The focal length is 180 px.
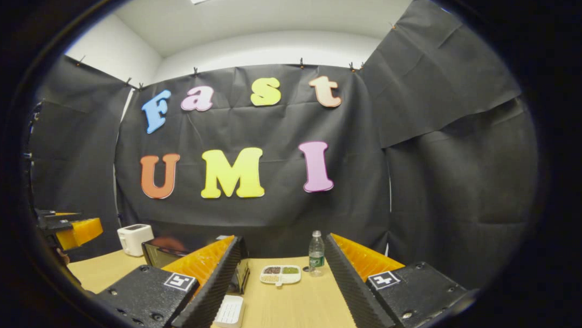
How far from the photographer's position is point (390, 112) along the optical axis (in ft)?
2.785

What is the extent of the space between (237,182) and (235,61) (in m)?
1.053

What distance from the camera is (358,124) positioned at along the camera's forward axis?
3.468 ft

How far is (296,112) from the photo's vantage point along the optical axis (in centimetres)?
104.1

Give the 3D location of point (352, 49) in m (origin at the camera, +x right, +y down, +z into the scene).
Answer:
(0.630, -1.280, 1.266)

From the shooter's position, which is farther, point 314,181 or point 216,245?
point 314,181

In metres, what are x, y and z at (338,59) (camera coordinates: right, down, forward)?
(0.437, -1.045, 1.230)

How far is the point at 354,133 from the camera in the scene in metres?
1.055

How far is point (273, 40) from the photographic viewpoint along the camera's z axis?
1211 millimetres

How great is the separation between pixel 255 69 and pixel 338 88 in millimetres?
613

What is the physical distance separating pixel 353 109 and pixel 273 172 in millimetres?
705

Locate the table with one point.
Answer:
(300, 312)

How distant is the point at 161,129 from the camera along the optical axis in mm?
872

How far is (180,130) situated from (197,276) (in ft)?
3.583

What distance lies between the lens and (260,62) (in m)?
1.103

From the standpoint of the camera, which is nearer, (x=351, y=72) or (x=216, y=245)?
(x=216, y=245)

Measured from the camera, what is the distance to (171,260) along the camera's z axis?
0.363 meters

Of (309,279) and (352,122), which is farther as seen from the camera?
(352,122)
